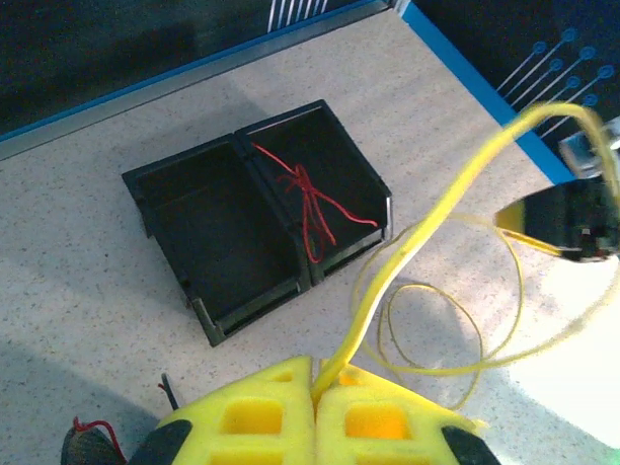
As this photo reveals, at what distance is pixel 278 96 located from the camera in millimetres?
550

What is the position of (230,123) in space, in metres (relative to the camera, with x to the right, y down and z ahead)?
(-0.104, -0.142, 0.514)

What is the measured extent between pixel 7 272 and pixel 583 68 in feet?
2.540

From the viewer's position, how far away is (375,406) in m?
0.071

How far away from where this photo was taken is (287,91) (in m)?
0.558

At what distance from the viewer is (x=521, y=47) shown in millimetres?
623

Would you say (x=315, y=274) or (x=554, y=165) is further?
(x=554, y=165)

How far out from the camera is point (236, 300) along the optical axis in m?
0.427

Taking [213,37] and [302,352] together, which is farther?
[213,37]

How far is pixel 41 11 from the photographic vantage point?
37.0 cm

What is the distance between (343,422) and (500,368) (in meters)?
0.493

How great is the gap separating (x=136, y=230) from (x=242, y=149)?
14.8 centimetres

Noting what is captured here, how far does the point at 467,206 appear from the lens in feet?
1.851

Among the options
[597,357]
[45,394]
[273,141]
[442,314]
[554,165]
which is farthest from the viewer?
[554,165]

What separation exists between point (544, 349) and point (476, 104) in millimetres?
391

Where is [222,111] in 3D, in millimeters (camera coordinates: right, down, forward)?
(-115, -158, 517)

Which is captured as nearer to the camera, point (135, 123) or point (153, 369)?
point (153, 369)

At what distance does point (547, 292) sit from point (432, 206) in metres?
0.200

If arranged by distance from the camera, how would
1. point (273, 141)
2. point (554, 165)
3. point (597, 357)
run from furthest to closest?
point (554, 165) → point (597, 357) → point (273, 141)

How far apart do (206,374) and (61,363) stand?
0.134 metres

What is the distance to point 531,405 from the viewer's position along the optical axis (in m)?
0.472

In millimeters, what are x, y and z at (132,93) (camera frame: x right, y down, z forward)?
(-227, -177, 501)

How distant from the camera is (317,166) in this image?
500mm
